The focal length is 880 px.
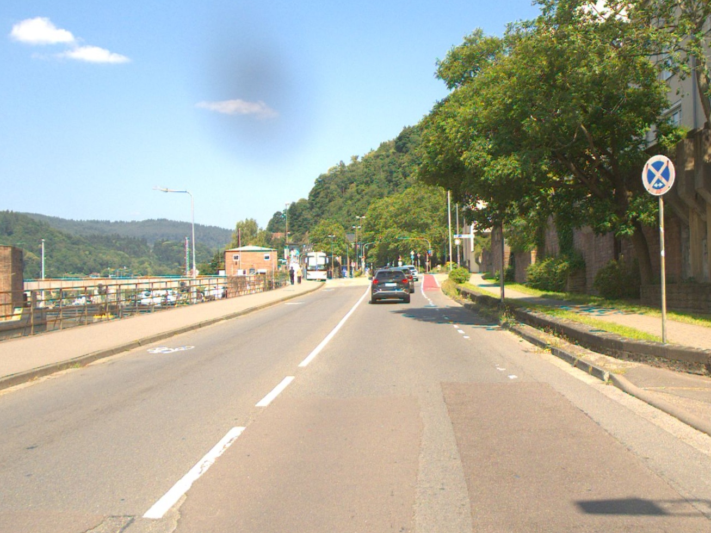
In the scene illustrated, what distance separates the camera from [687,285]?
2254cm

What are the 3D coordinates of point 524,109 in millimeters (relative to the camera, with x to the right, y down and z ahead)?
(4167, -3695, 21463)

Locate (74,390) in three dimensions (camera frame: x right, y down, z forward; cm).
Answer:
(-405, 171, 1300)

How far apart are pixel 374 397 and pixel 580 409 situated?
2.53m

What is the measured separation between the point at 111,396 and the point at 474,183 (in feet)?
48.9

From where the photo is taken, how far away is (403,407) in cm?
977

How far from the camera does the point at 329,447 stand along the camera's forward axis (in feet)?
25.4

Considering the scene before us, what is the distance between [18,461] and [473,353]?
1043 cm

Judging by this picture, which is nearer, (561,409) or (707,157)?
(561,409)

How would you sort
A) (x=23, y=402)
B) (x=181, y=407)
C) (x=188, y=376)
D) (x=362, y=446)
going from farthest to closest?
(x=188, y=376) → (x=23, y=402) → (x=181, y=407) → (x=362, y=446)

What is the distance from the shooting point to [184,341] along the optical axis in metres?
21.8

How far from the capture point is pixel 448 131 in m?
23.3

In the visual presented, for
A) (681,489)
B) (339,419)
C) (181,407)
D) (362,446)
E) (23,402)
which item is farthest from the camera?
(23,402)

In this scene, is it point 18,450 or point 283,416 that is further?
point 283,416

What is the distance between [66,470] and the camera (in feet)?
23.4

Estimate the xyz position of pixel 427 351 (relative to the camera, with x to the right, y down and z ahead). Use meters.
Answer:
(1.39, 1.56, 16.88)

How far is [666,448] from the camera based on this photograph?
24.6ft

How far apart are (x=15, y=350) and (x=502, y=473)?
1401 centimetres

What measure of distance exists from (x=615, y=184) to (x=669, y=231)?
2.37 metres

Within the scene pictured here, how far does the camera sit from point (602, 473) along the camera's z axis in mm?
6623

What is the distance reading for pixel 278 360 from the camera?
15.8 metres

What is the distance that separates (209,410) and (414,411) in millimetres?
2307

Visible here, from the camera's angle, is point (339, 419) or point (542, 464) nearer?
point (542, 464)
